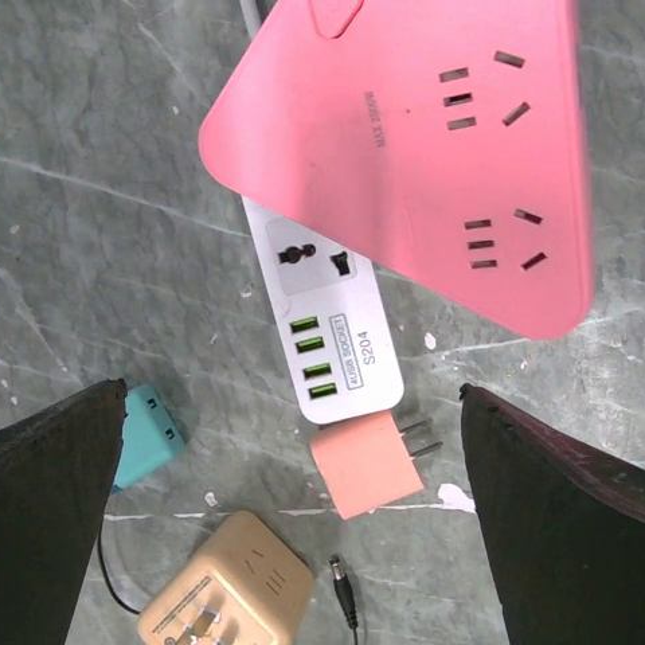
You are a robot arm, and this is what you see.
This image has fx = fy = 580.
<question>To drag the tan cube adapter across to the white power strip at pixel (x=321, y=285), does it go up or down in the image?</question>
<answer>up</answer>
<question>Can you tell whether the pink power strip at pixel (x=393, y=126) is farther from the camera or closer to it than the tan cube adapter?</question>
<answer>closer</answer>
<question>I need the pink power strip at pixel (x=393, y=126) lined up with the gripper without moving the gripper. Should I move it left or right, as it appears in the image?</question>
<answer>left</answer>
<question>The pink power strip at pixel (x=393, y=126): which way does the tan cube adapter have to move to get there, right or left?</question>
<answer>right</answer>
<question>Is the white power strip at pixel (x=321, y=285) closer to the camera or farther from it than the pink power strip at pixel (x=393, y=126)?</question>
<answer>farther</answer>
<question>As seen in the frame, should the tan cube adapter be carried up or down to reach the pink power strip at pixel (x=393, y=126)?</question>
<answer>up</answer>
